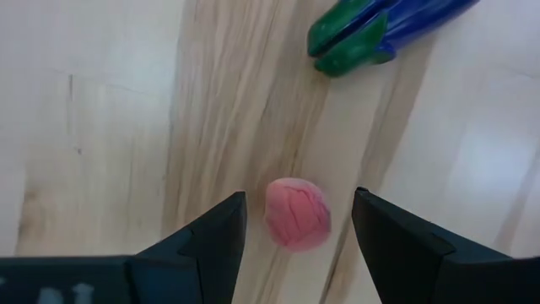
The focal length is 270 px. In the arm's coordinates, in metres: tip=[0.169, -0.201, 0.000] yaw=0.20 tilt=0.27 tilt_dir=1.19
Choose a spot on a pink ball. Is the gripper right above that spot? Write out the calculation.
Pink ball: at (297, 214)
Where the gripper would land: (296, 200)
Error right in the picture ≈ 0.001 m
Error up in the picture ≈ -0.006 m
Picture right, in the arm's axes = (cos(yaw), sin(yaw)) = (cos(0.20), sin(0.20)) = (0.980, 0.199)
Picture up, in the arm's axes = (-sin(yaw), cos(yaw)) = (-0.199, 0.980)
Move = error right × picture right + error up × picture up = 0.001 × (0.980, 0.199) + (-0.006) × (-0.199, 0.980) = (0.002, -0.006) m
New position = tip + move = (0.169, -0.201) + (0.002, -0.006) = (0.171, -0.207) m
Length of the move = √(0.002² + (-0.006)²) = 0.006 m
Lined up (within 0.02 m)? 0.006 < 0.02, so yes
